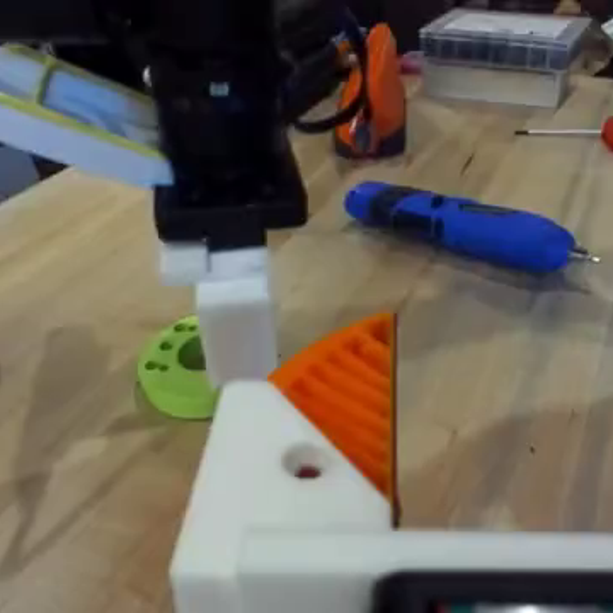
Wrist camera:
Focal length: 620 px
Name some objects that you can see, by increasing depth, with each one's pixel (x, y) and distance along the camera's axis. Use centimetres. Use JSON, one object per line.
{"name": "green plastic ring", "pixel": [172, 377], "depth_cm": 39.0}
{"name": "blue electric screwdriver", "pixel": [530, 242], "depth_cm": 47.7}
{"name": "orange tool", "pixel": [378, 130], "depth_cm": 66.1}

